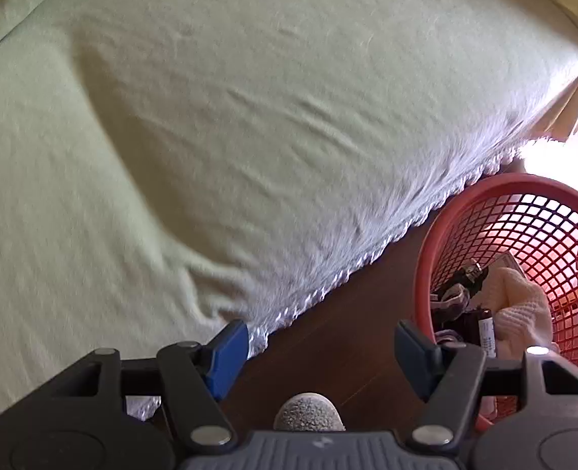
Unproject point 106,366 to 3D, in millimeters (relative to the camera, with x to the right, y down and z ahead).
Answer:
(-47, 33, 84)

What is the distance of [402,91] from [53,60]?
0.482 metres

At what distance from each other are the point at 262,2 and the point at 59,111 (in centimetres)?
29.9

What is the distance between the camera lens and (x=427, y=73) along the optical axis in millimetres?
411

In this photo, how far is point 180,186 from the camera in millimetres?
349

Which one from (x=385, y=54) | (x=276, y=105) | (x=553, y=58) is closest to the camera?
(x=276, y=105)

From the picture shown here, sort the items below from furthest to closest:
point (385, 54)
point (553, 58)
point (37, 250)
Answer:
point (553, 58), point (385, 54), point (37, 250)

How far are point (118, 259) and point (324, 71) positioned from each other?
292 millimetres

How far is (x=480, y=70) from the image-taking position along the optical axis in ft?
1.411

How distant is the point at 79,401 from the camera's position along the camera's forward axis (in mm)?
66

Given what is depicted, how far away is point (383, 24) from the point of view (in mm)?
439

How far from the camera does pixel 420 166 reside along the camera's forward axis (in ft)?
1.311

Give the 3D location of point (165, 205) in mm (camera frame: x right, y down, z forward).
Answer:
(-116, -27, 344)

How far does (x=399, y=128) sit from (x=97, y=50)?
411 mm

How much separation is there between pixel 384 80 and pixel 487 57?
0.631ft

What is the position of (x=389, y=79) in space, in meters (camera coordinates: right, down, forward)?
(0.112, -0.179, 0.399)

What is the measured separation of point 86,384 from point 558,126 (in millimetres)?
962

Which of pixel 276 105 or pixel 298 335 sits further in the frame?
pixel 298 335

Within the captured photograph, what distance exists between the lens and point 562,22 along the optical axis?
0.542 meters

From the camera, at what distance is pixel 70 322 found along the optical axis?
0.964ft

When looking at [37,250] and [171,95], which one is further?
[171,95]

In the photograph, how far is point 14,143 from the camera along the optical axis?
36.1 cm
